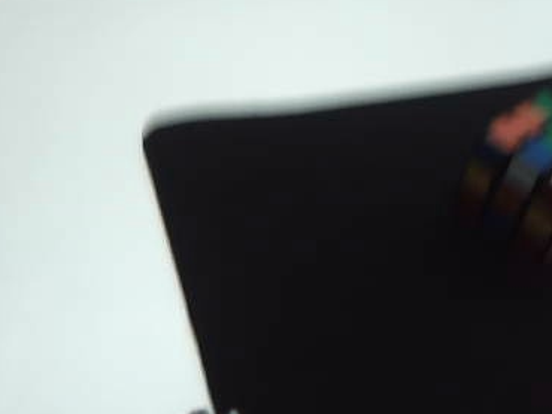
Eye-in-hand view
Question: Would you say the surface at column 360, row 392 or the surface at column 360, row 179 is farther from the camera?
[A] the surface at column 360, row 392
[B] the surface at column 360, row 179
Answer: [B]

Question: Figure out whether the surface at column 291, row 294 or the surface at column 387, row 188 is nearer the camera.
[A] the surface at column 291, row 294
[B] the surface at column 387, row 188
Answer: [A]

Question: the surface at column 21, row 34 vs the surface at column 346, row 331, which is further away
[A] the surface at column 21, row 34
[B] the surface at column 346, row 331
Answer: [A]

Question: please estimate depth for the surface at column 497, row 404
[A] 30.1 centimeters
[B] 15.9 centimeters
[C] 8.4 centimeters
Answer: [A]

